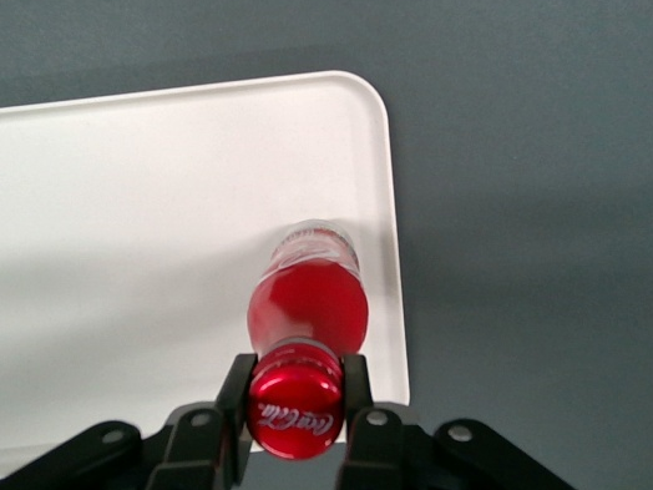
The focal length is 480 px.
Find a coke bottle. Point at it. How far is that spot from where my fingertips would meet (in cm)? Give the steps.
Where the fingertips would meet: at (294, 381), depth ≈ 15.5 cm
Coke bottle: at (309, 308), depth ≈ 17.6 cm
Ahead = object depth − fingertip depth = 17.6 − 15.5 = 2.1 cm
Right of the fingertips ≈ 0.4 cm
Down from the fingertips ≈ -1.9 cm
Total distance = √(ahead² + right² + down²) = √(2.1² + 0.4² + (-1.9)²) = 2.9 cm
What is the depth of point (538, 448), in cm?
38.0
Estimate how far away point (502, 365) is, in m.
0.36
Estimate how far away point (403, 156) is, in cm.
33.0
